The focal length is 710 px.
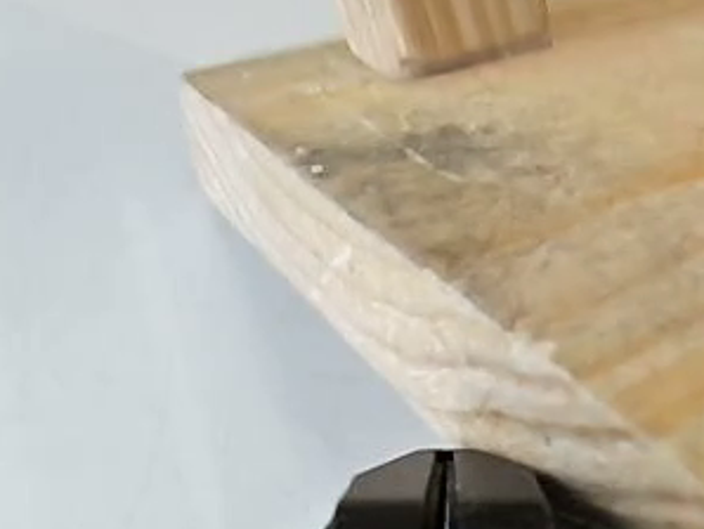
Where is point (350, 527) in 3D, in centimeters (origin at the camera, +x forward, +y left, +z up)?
(6.9, 0.0, -2.6)

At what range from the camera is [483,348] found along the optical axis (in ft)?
0.297

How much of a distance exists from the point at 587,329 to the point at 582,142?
52mm

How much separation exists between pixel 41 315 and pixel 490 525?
11.5 cm

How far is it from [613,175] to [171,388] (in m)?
0.091

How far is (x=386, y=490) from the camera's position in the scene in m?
0.075

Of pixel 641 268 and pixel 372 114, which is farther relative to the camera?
pixel 372 114

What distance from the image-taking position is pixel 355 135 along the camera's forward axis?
14.0 cm

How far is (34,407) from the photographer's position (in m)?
0.140

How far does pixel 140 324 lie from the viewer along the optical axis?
15.3cm

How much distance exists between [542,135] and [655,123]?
0.021m

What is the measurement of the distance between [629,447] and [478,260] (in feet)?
0.115

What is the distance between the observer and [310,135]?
14.2 centimetres

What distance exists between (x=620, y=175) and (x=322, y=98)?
0.066 m

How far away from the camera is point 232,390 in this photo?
145mm

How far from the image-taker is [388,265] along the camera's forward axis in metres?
0.107

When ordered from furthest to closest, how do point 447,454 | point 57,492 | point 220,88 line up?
point 220,88, point 57,492, point 447,454

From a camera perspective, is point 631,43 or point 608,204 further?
point 631,43

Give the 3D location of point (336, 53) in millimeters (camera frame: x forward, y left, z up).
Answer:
(179, 3, 47)

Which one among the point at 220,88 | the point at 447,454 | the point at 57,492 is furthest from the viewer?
the point at 220,88

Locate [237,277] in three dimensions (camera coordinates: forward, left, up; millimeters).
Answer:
(164, 25, -3)

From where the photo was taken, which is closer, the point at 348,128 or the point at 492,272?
the point at 492,272

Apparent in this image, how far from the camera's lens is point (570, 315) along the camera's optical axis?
0.087m
